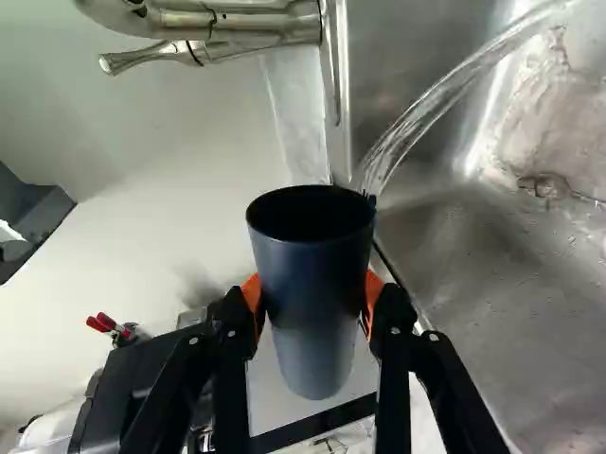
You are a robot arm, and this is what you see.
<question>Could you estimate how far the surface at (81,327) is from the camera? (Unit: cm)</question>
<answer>Roughly 68.6 cm from the viewpoint.</answer>
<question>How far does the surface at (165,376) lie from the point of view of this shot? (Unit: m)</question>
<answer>Maybe 0.101 m.</answer>
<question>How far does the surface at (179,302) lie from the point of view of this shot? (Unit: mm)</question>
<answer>I'd say 719 mm.</answer>
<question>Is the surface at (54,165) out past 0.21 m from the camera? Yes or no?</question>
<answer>yes</answer>
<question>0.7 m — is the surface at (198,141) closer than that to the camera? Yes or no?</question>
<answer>yes</answer>
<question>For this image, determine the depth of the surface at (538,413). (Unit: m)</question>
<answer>Approximately 0.186 m.</answer>
